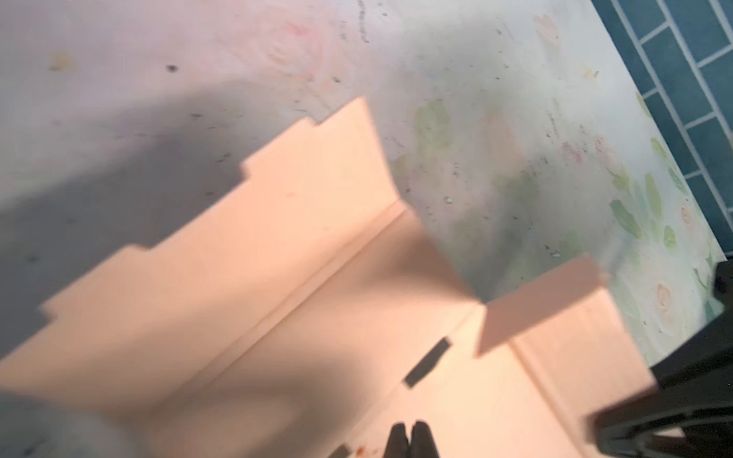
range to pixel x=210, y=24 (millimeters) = 172
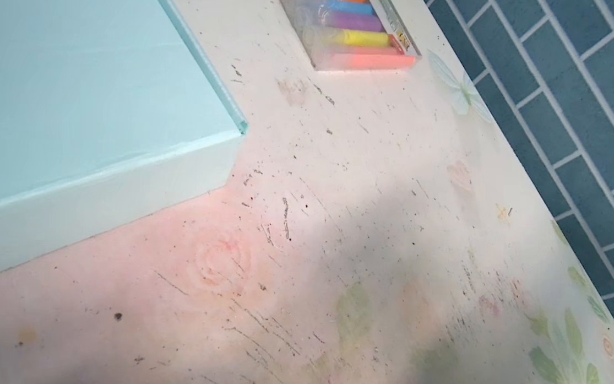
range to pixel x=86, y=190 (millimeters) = 147
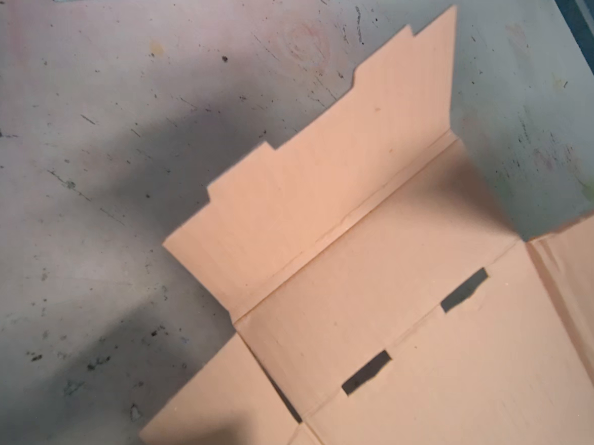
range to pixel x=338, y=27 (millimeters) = 237
